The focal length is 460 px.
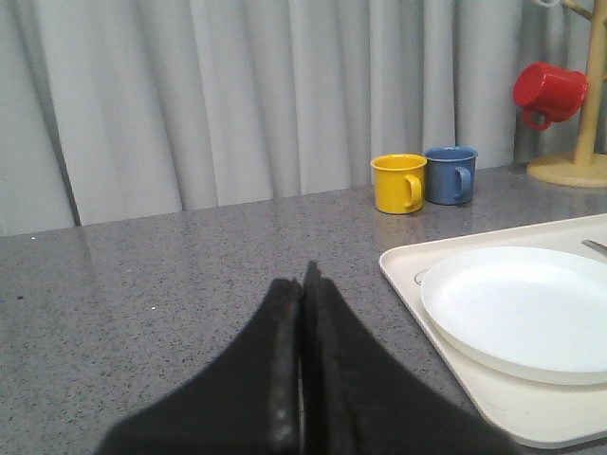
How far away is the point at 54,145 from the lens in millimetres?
698

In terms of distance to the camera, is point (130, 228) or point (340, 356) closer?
point (340, 356)

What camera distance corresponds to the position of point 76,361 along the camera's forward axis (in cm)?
41.1

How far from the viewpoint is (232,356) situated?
0.080 metres

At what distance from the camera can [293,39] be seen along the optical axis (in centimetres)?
70.0

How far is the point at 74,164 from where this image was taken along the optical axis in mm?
690

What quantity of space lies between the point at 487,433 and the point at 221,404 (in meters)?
0.035

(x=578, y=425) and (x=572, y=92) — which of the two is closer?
(x=578, y=425)

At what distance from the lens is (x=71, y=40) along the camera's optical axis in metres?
0.633

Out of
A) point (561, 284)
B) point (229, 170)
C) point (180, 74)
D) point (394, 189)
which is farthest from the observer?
point (229, 170)

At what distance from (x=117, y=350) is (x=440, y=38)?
0.631 m

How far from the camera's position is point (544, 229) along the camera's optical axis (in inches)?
22.02

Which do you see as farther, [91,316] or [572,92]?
[572,92]

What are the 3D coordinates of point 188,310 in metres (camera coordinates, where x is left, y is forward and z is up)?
(0.118, 0.473, -0.105)

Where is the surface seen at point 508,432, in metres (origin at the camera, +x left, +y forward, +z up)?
(-0.129, 0.296, -0.143)

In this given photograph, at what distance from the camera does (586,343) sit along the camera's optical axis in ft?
1.209

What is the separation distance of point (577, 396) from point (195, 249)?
445 millimetres

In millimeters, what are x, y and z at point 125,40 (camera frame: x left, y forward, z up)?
(248, 650, 230)

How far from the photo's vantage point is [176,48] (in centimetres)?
68.3

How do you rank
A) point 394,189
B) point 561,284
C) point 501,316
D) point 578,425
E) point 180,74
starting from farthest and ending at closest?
1. point 180,74
2. point 394,189
3. point 561,284
4. point 501,316
5. point 578,425

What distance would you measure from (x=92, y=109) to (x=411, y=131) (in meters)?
0.500

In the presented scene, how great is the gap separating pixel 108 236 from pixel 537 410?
1.915 feet

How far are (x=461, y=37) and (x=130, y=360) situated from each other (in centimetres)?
67.8
